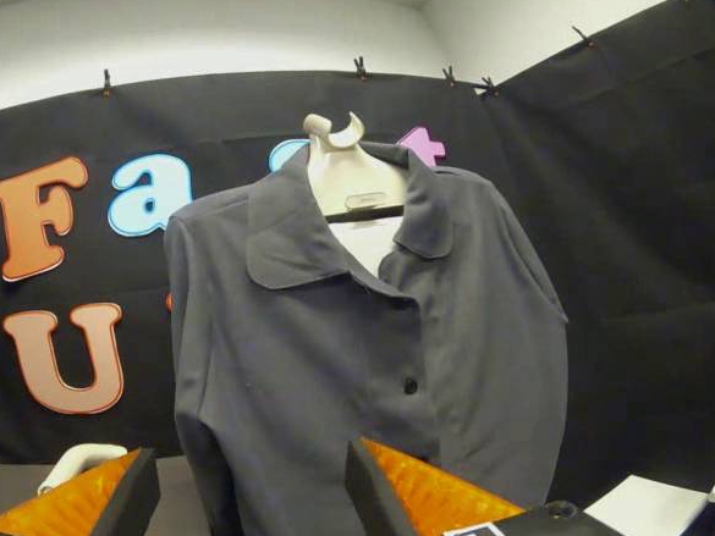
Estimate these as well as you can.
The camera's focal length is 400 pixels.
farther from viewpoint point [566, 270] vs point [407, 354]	point [566, 270]
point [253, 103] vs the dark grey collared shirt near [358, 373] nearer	the dark grey collared shirt near [358, 373]
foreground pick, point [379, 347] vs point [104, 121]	point [379, 347]
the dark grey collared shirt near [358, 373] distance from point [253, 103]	104.6cm
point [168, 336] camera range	92.2cm
